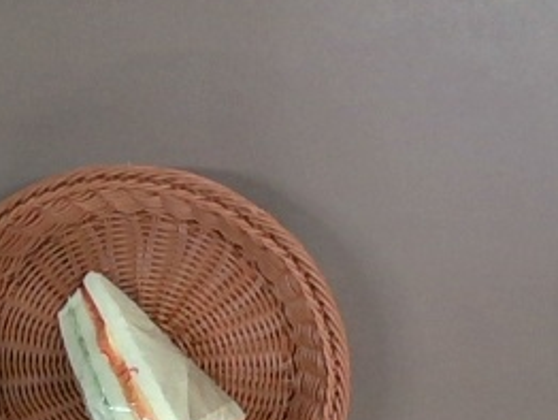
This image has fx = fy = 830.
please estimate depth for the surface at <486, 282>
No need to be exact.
Its depth is about 602 millimetres.
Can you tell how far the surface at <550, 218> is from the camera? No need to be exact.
It's 594 millimetres away.
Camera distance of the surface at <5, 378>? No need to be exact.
About 600 millimetres from the camera.
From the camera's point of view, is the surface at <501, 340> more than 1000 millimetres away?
no
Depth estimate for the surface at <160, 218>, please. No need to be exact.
Roughly 579 millimetres.
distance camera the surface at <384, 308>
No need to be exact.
Roughly 606 millimetres.
